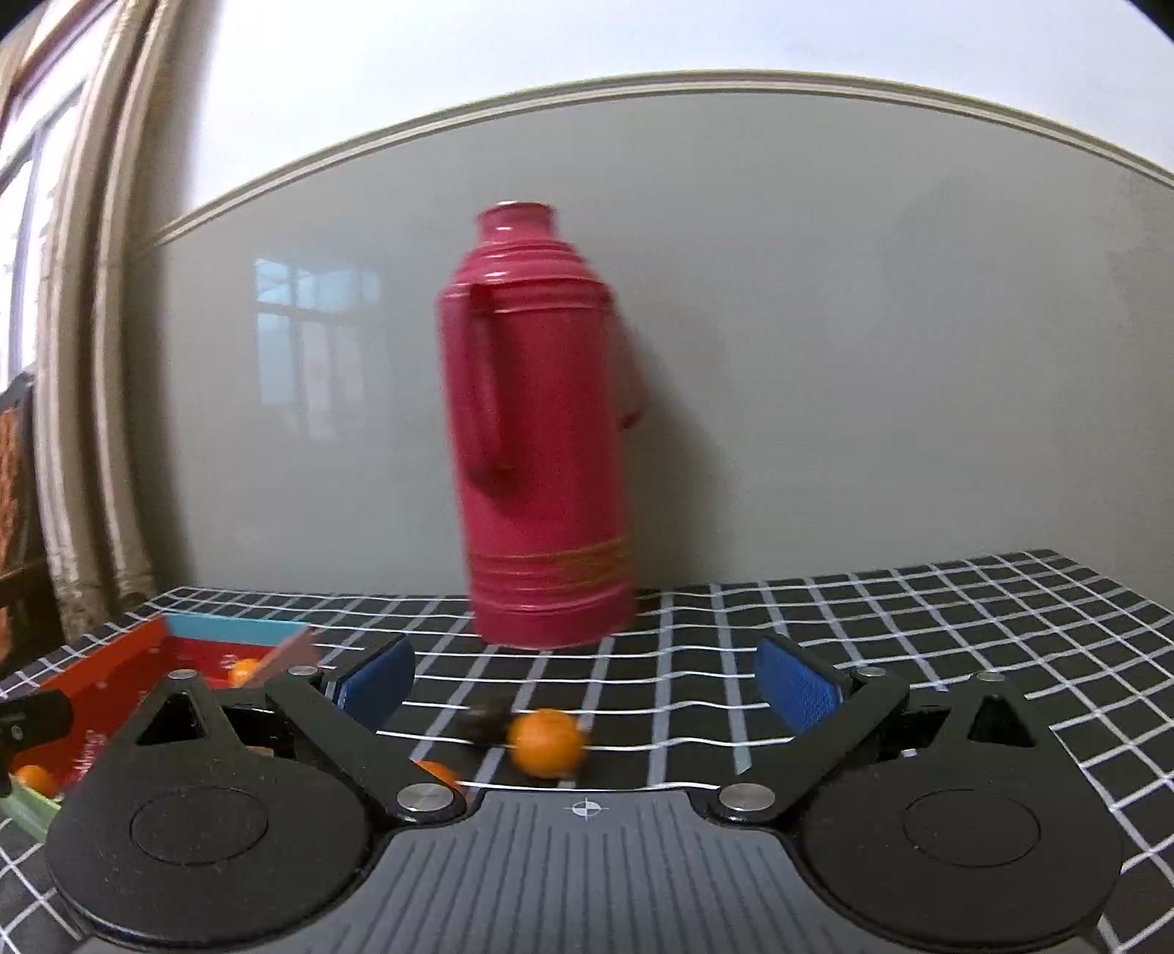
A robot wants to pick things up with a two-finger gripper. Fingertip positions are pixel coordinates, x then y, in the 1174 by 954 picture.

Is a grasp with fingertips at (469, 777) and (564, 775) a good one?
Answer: No

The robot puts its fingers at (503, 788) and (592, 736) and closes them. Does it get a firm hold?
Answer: Yes

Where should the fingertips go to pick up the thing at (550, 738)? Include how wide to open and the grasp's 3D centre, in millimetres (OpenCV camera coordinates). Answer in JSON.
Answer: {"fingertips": [[496, 782], [602, 740]], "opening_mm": 63, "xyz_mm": [-16, 134, 265]}

